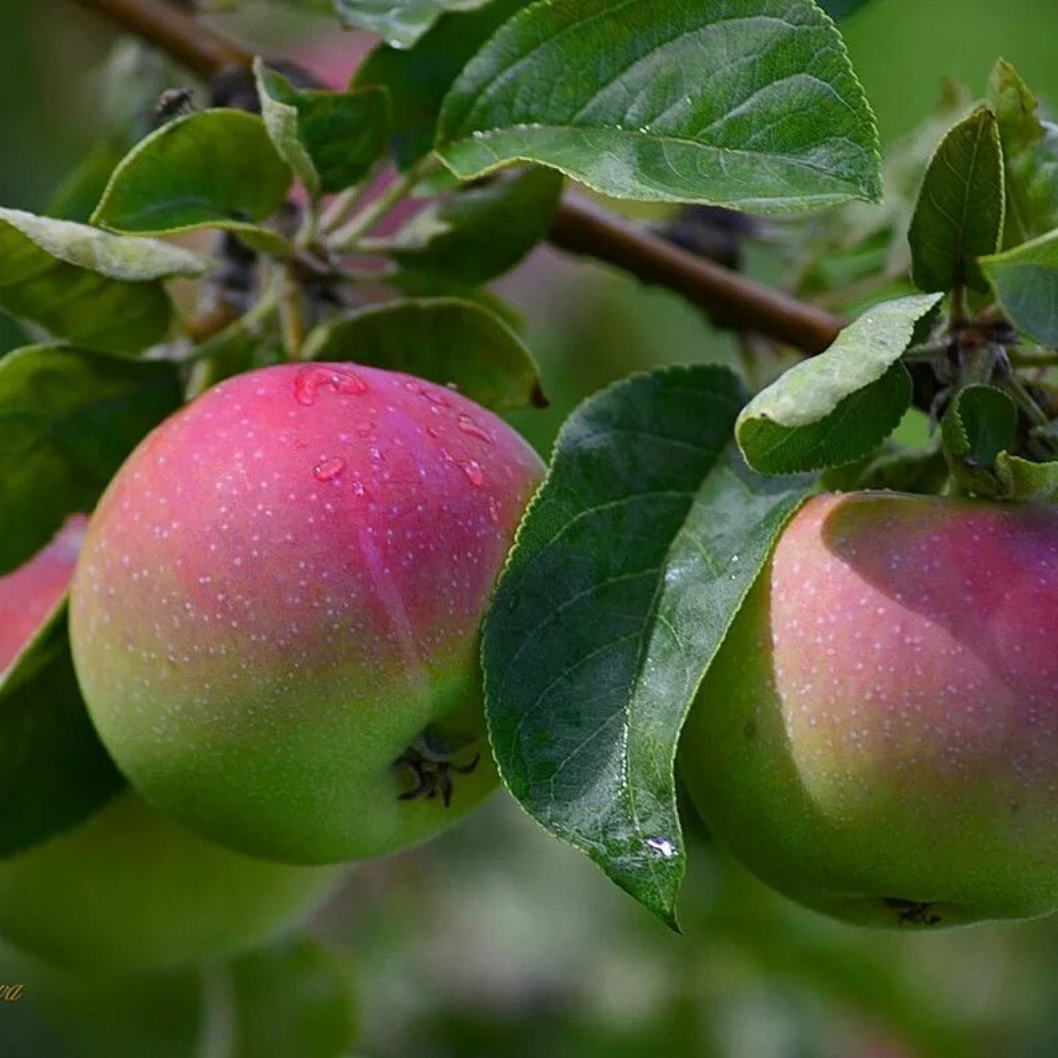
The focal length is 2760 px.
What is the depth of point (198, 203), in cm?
41.5
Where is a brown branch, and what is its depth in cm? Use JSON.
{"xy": [693, 276], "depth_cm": 47.8}
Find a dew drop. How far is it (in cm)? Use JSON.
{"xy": [326, 382], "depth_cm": 39.5}
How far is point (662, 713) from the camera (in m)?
0.369
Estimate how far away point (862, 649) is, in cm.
37.5
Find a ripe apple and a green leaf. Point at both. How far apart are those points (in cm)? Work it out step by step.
Ripe apple: at (303, 609), depth ≈ 36.8 cm
Green leaf: at (623, 614), depth ≈ 38.1 cm
Offset in the image plane ≈ 4.3 cm
Depth offset = 38.1 - 36.8 = 1.3 cm
Distance = √(offset in the image plane² + depth offset²) = √(4.3² + 1.3²) = 4.5 cm
